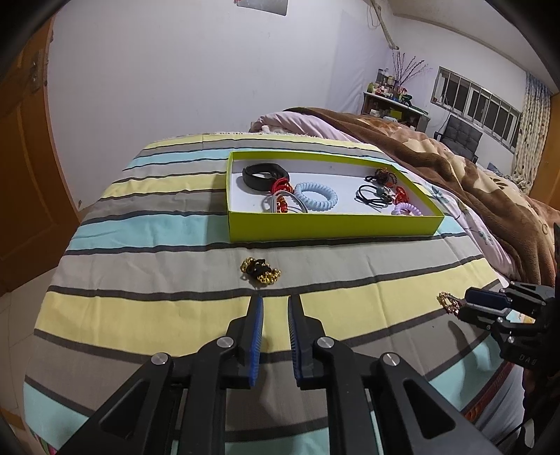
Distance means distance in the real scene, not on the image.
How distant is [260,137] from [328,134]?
28.7 cm

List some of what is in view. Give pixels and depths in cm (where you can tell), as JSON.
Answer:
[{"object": "small gold bead hair tie", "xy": [260, 271]}, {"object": "striped bedsheet", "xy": [168, 307], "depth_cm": 14.3}, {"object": "lilac spiral tie", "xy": [409, 208]}, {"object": "lime-green shallow box", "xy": [333, 225], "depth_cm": 20.2}, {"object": "pale blue spiral hair tie", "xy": [317, 196]}, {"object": "black band", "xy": [260, 174]}]

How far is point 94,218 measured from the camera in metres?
0.199

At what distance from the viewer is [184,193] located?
0.252 m

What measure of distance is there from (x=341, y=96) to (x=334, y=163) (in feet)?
6.574

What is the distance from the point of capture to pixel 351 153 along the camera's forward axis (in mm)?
434

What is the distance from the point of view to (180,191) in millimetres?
254

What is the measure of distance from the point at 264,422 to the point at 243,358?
0.067 m

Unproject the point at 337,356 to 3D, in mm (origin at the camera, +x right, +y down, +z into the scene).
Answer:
(22, 41, 69)

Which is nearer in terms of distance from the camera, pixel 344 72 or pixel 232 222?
pixel 232 222

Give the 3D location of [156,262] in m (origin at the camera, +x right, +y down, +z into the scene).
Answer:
(-0.109, 0.016, 0.172)

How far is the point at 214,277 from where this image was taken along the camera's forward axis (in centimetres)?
17.0

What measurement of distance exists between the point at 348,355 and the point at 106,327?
0.168 metres

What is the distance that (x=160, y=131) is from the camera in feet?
3.199

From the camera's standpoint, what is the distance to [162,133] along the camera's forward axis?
992 mm

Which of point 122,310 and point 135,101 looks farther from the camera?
point 135,101

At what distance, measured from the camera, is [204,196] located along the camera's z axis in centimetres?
25.0

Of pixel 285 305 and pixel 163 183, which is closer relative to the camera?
pixel 285 305
